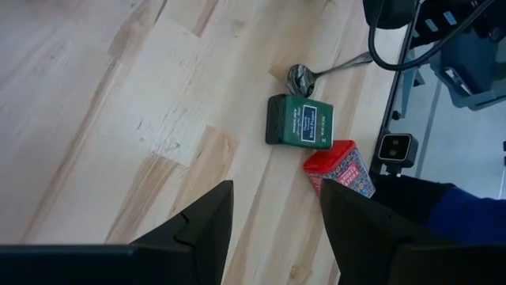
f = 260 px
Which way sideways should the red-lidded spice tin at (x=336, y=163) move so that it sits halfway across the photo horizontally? left
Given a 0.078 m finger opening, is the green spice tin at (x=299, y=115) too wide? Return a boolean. false
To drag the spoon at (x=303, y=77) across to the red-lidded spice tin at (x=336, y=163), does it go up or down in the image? down
